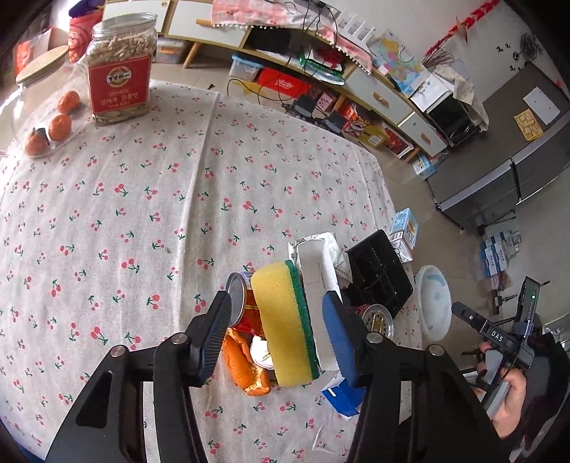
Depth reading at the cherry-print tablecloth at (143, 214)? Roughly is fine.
It's about 19 centimetres away.

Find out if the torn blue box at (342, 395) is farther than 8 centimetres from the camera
Yep

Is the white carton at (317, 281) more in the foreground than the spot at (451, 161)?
Yep

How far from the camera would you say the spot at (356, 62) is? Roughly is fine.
Maybe 74 centimetres.

